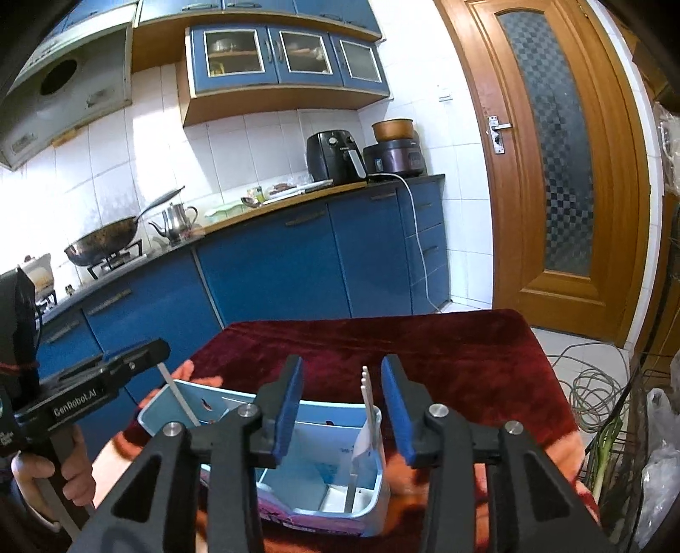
farther target (the white fork near column 364, row 440, the surface at column 338, row 175):
the surface at column 338, row 175
the surface at column 345, row 391 range from camera:
29.4 centimetres
range to the surface at column 341, row 349:
37.4 centimetres
